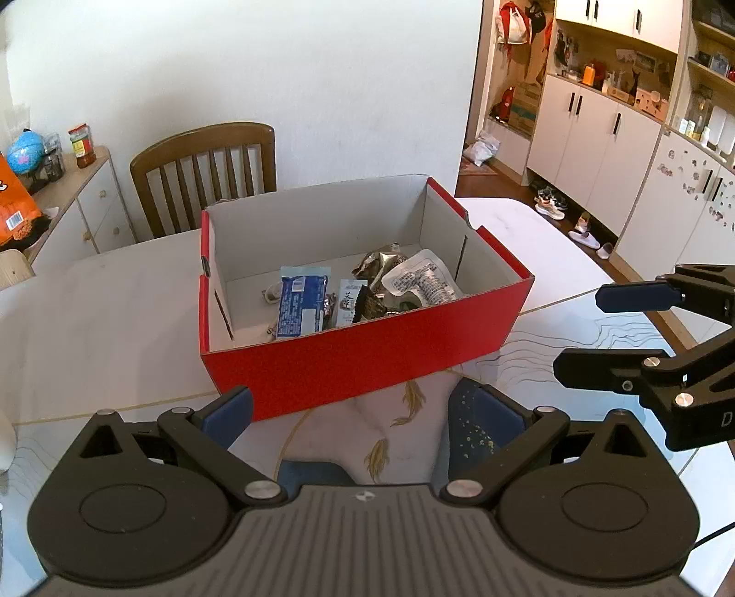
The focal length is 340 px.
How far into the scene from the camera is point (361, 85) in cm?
96.2

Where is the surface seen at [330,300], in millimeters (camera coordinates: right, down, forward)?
(-34, -6, 352)

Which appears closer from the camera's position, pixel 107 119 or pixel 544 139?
pixel 107 119

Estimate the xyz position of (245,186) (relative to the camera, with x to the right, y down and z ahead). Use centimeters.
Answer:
(-38.4, -39.0, 103.0)

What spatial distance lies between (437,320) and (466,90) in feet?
3.92

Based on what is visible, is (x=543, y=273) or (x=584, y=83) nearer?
(x=543, y=273)

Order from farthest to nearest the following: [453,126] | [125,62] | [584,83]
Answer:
[584,83] → [453,126] → [125,62]

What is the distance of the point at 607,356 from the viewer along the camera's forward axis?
11.8cm

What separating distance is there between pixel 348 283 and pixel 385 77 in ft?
3.11

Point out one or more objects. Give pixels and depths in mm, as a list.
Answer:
- red cardboard box (368, 358): 269 mm
- patterned mat (391, 436): 288 mm
- wooden chair (206, 137): 861 mm

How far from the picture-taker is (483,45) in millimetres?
2156

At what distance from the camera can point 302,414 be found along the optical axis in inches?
11.77

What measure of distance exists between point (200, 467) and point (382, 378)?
24.9 centimetres

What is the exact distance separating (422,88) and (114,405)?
4.060ft

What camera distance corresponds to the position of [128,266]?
1.439ft

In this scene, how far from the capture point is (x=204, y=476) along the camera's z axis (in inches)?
2.47

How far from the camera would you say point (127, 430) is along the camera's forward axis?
0.234 ft

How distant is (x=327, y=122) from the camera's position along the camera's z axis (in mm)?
1027
